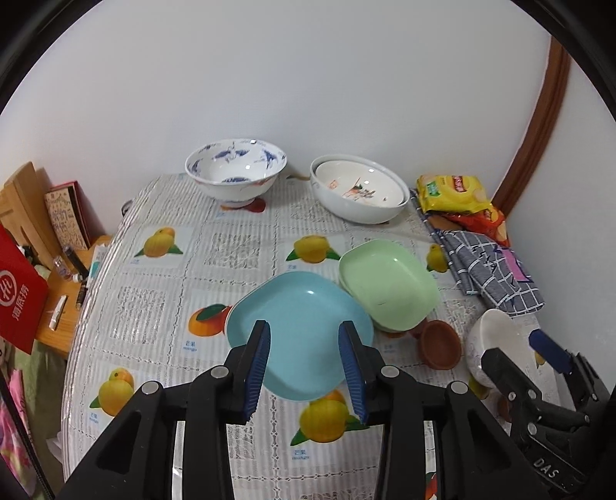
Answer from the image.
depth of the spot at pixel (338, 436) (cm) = 20.5
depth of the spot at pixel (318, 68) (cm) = 32.9
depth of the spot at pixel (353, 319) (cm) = 26.7
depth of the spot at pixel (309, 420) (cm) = 21.3
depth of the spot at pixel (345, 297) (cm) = 27.8
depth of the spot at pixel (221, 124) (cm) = 39.9
